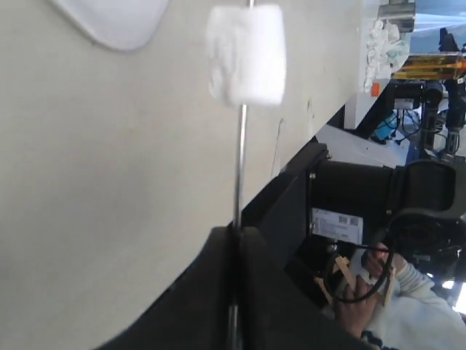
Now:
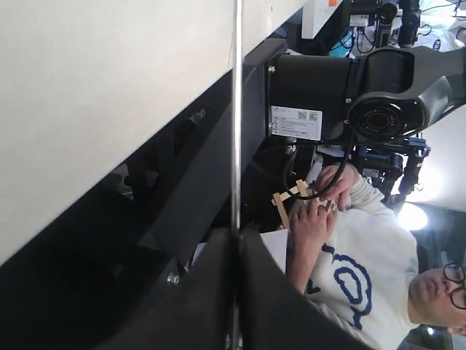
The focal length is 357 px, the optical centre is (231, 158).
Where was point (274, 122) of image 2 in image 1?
[315, 223]
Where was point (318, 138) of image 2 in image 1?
[359, 242]
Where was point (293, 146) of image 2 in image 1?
[335, 245]
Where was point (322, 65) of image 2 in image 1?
[362, 174]
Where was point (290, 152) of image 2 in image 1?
[331, 251]
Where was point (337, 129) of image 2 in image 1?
[379, 235]
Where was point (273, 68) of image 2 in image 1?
[314, 175]
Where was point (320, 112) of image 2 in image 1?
[361, 218]
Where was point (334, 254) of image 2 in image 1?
[382, 347]
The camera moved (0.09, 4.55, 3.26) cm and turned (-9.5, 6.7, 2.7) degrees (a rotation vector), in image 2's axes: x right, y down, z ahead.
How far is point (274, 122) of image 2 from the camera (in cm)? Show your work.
In image 1: (315, 223)
Lens distortion: small
Corrected for the turn = (315, 223) rotated by (9.5, -6.7, -2.7) degrees = (272, 159)
Shift in y = 159 - 122 = 37 px
Pixels from centre = 159 - 158 = 1 px
Depth = (focal length * move down - pixels from centre * move ahead) / shift = (357 * 4.55 - 1 * 3.26) / 37 = (1624.35 - 3.26) / 37 = 1621.09 / 37 = 43.8 cm
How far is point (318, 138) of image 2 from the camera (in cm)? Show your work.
In image 1: (359, 242)
Lens distortion: small
Corrected for the turn = (359, 242) rotated by (9.5, -6.7, -2.7) degrees = (313, 175)
Shift in y = 175 - 138 = 37 px
Pixels from centre = 175 - 158 = 17 px
Depth = (focal length * move down - pixels from centre * move ahead) / shift = (357 * 4.55 - 17 * 3.26) / 37 = (1624.35 - 55.42) / 37 = 1568.93 / 37 = 42.4 cm
